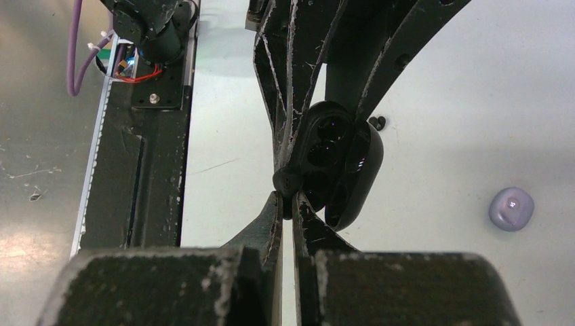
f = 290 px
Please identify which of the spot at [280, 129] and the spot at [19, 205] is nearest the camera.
the spot at [280, 129]

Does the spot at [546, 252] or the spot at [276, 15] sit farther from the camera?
the spot at [546, 252]

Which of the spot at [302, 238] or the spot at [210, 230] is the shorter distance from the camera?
the spot at [302, 238]

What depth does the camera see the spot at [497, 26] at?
about 52.0 centimeters

